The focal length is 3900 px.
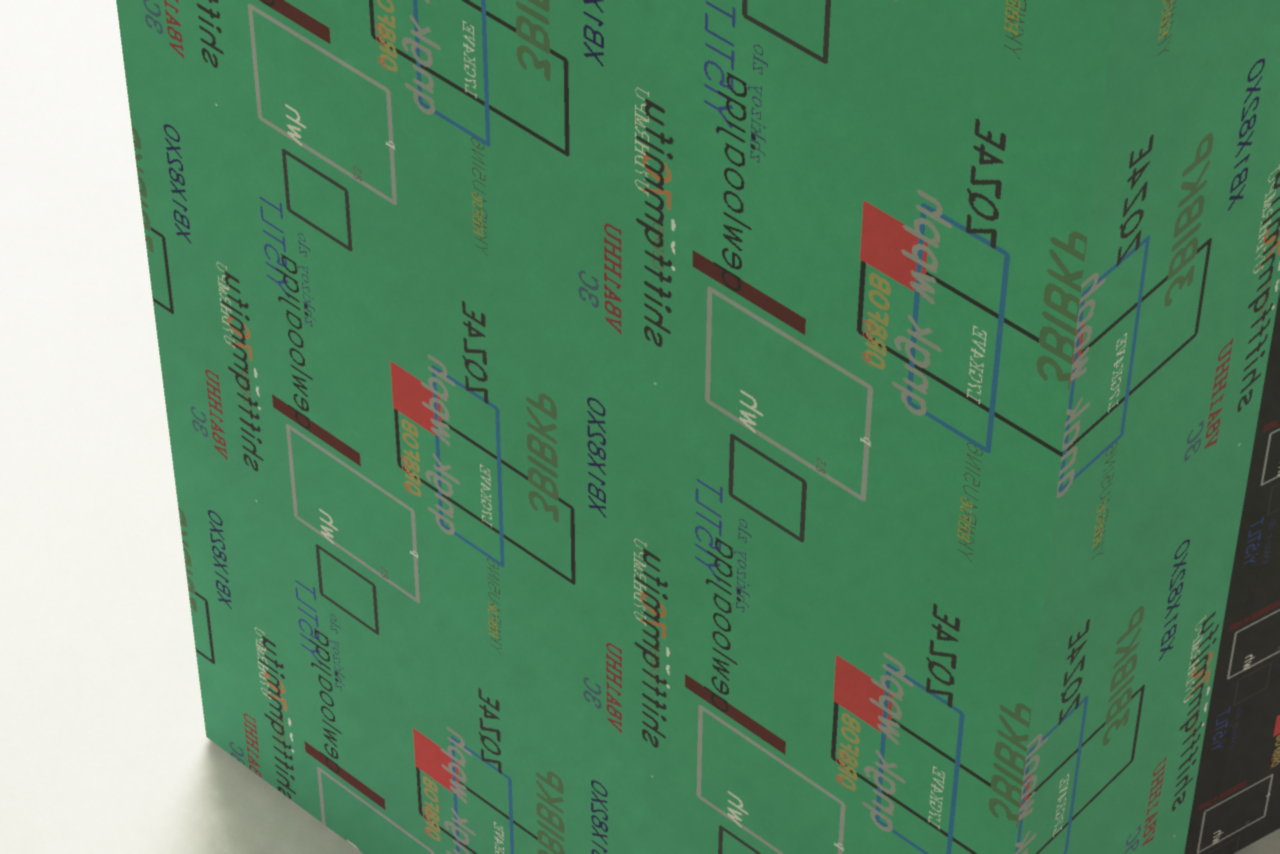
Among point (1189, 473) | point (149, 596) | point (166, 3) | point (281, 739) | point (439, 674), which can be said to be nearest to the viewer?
point (1189, 473)

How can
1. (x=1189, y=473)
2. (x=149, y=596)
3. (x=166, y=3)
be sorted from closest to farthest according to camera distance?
(x=1189, y=473)
(x=166, y=3)
(x=149, y=596)

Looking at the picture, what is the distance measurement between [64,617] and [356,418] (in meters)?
0.160

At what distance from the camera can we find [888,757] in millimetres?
607

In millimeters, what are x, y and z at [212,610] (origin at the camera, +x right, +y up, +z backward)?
(-82, -35, -744)

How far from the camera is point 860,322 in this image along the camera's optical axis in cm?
54.8

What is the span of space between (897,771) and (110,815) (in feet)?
0.706

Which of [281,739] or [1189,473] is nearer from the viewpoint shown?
[1189,473]

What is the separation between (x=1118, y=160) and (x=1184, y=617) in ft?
0.409

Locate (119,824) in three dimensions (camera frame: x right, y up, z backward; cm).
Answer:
(-10.2, -7.8, -76.4)

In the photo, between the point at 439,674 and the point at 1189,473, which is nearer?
the point at 1189,473

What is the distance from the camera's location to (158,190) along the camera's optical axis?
0.667 m

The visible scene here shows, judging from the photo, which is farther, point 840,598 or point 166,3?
point 166,3

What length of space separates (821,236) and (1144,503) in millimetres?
65

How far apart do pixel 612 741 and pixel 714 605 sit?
56 mm

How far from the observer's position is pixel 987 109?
19.81 inches

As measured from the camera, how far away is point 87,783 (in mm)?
772

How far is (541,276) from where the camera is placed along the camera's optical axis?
0.599 metres

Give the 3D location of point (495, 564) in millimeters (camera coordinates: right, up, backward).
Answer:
(-24, -23, -659)

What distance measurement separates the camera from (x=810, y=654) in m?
0.606

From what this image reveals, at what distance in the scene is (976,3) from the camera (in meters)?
0.493

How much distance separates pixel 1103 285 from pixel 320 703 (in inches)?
10.24

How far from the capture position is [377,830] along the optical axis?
0.748m
